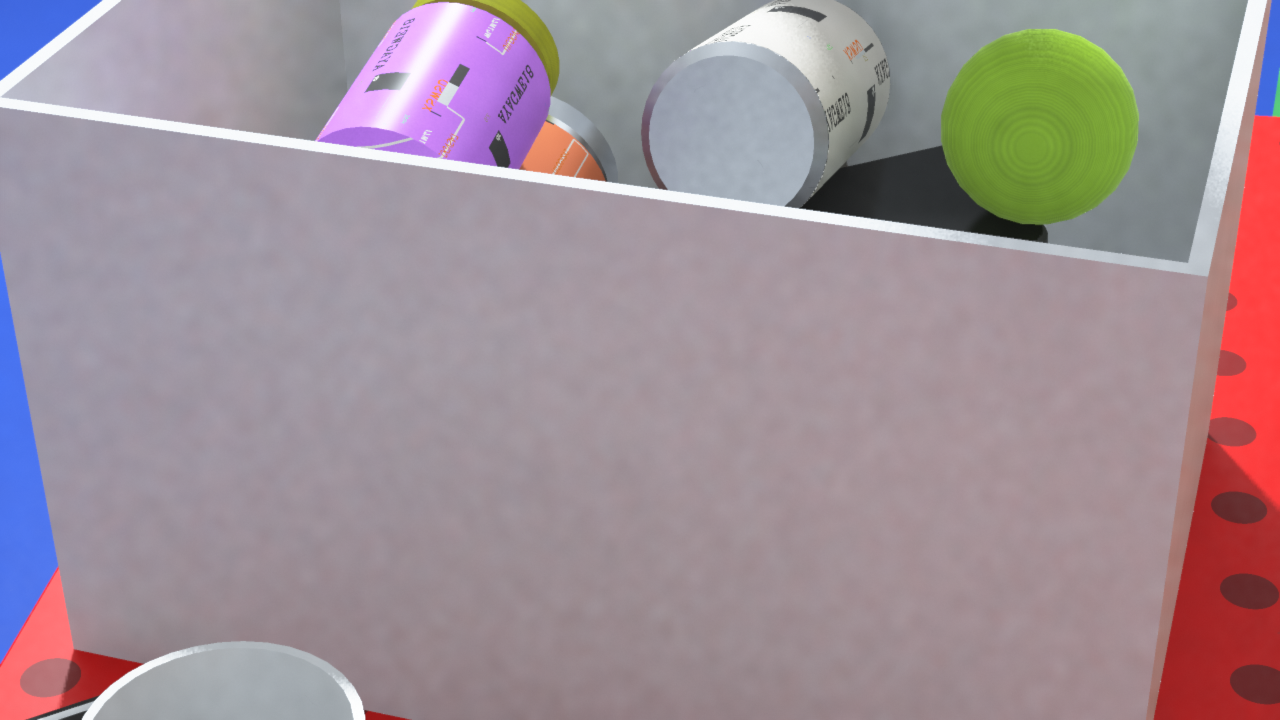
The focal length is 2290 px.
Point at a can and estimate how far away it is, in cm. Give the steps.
Pixel: (767, 105)
Edges: (701, 44), (831, 174)
Apparent size = sqrt((831 - 701)^2 + (174 - 44)^2) = 184 px
True size: about 6.3 cm
Distance = focal length * true size / apparent size = 2290 * 6.3 / 184 = 78.4 cm
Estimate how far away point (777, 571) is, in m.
0.715
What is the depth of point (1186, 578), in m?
0.862
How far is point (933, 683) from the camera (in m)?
0.719
